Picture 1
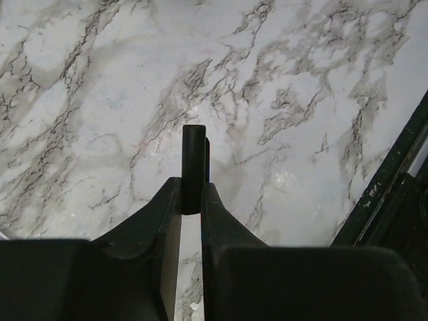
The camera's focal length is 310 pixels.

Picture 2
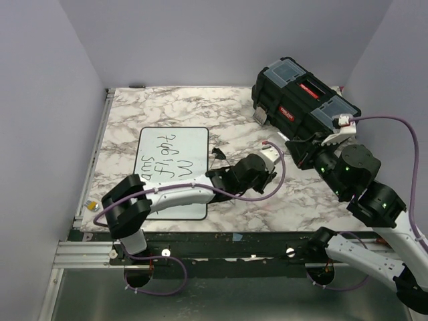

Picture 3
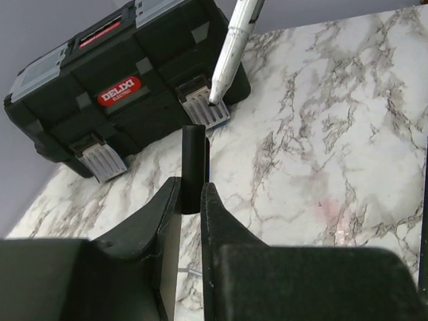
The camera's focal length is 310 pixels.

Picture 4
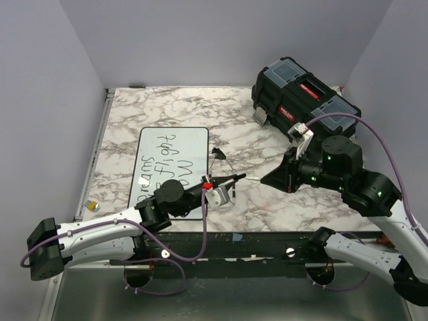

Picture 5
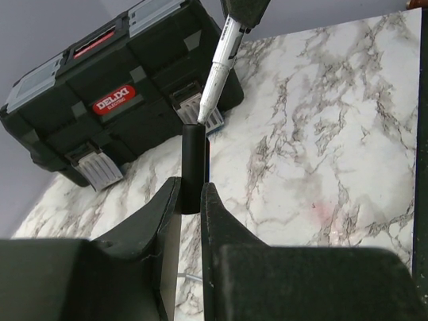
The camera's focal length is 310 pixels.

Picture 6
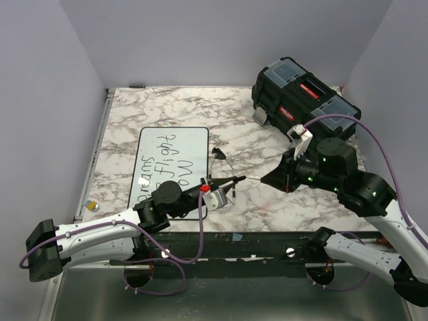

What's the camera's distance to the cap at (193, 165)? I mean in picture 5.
About 14.3 centimeters.
